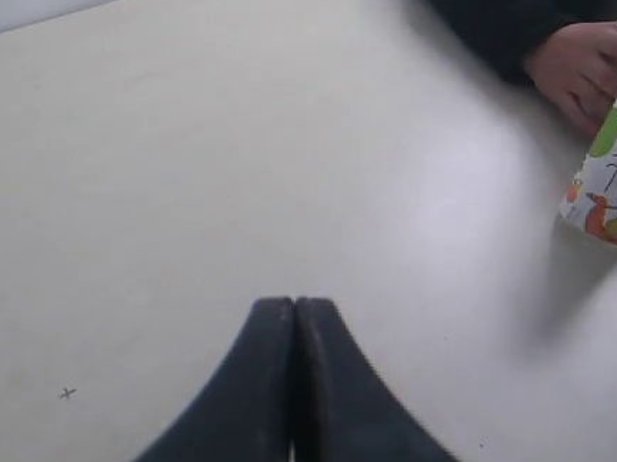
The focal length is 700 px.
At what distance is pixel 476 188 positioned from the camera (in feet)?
1.996

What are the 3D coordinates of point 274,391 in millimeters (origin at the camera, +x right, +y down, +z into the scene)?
(-4, 19, 88)

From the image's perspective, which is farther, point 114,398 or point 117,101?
point 117,101

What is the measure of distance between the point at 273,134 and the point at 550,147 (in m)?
0.268

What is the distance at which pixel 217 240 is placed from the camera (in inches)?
20.19

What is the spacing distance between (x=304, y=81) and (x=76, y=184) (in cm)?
26.0

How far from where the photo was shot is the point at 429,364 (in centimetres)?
46.6

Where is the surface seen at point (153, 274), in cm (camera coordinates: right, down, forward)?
(-10.5, 2.9, 48.0)

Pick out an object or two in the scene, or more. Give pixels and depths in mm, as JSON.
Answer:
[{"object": "pale matte table", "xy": [126, 181], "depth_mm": 541}]

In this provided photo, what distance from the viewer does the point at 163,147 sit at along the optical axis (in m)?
0.578

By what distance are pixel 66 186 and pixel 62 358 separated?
0.508 ft

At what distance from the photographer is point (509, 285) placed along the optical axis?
0.530 metres

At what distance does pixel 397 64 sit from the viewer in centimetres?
74.5

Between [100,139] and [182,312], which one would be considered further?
[100,139]

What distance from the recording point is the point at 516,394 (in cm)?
46.1

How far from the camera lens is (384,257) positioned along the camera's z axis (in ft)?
1.739

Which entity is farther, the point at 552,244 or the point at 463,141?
the point at 463,141

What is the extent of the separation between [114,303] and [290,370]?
0.383 metres
